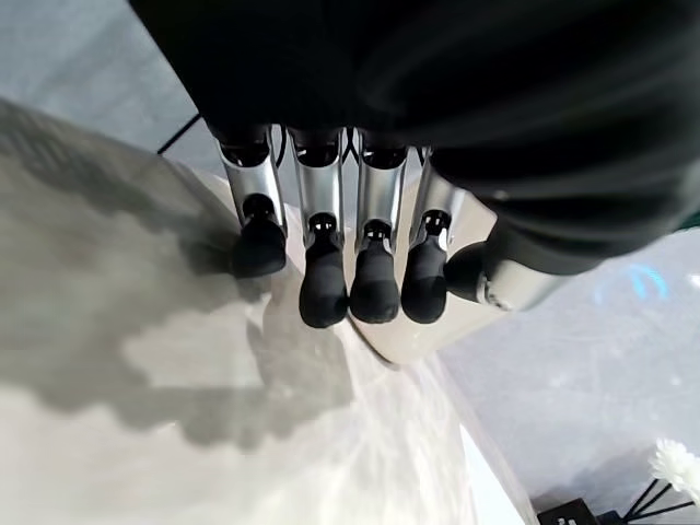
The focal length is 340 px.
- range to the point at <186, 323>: 7.8 cm
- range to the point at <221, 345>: 8.4 cm
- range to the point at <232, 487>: 6.2 cm
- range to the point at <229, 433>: 6.9 cm
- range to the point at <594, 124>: 4.8 cm
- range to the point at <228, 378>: 7.9 cm
